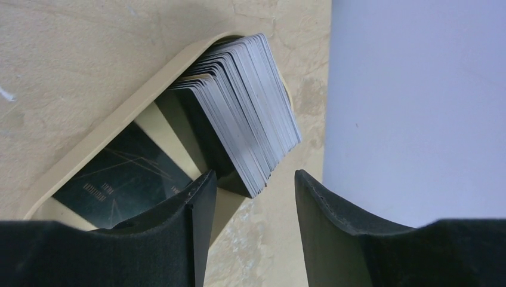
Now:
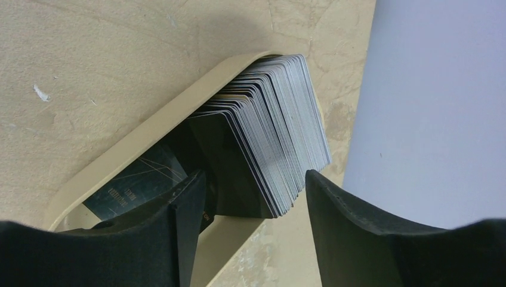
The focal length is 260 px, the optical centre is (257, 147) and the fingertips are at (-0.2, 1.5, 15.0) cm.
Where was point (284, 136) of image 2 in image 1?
[250, 112]
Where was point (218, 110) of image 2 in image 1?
[184, 89]
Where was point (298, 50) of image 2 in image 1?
[261, 30]
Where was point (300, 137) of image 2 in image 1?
[267, 113]
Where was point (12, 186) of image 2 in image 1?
out of view
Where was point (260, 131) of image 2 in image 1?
[226, 108]
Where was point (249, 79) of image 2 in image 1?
[212, 59]
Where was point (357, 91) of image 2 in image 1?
[326, 65]
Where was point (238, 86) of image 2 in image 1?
[202, 66]
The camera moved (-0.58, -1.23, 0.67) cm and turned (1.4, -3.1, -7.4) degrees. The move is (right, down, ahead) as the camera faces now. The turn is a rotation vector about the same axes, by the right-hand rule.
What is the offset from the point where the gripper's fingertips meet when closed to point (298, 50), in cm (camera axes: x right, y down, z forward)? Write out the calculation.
Same point in image 1: (261, 30)
Lens distortion: small
With the camera's turn undone = (261, 30) rotated by (-1.4, 3.1, 7.4) degrees = (289, 39)
Shift in y = 39 − 50 = -11 px
Pixels from centre = 39 − 147 = -108 px
Depth = (focal length × move down − pixels from centre × move ahead) ÷ shift = (260 × (-1.23) − (-108) × 0.67) ÷ (-11) = (-319.8 − (-72.36)) ÷ (-11) = -247.44 ÷ (-11) = 22.5 cm
Right of the camera = (x − centre x) × depth ÷ focal length = (298 − 257) × 22.5 ÷ 260 = 3.5 cm
Down from the camera = (y − centre y) × depth ÷ focal length = (50 − 147) × 22.5 ÷ 260 = -8.4 cm
Offset = (right, down, depth) − fingertips = (3.5, -8.4, 22.5) − (-0.2, 1.5, 15.0) = (3.7, -9.9, 7.5) cm
Would the fingertips close on that exact spot? no
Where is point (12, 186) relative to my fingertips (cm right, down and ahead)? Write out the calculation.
Same point in image 1: out of view, so can't triangulate
Depth by eye ≈ 13.3 cm
Right of the camera ≈ -12.8 cm
Down from the camera ≈ 2.0 cm
Offset = (right, down, depth) − fingertips = (-12.8, 2.0, 13.3) − (-0.2, 1.5, 15.0) = (-12.6, 0.5, -1.7) cm
Would the fingertips close on that exact spot? no
